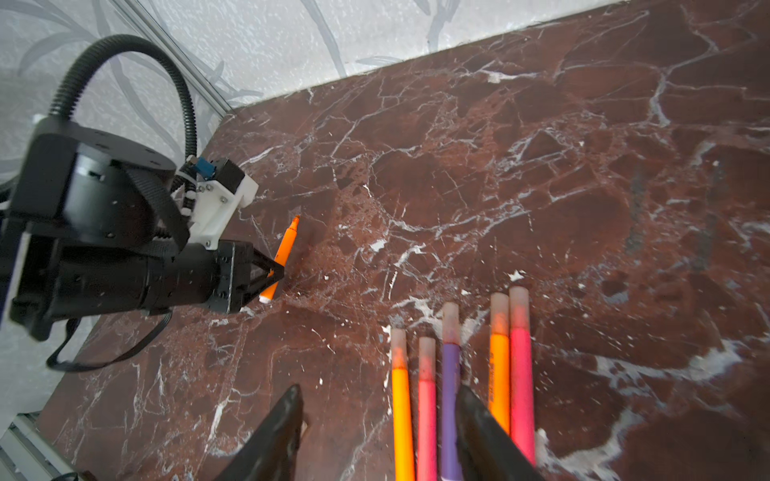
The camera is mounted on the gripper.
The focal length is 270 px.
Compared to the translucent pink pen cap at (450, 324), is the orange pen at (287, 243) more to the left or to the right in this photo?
Left
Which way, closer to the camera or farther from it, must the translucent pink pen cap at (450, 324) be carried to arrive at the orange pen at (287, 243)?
Farther
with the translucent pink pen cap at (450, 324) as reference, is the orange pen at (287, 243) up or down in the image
Up
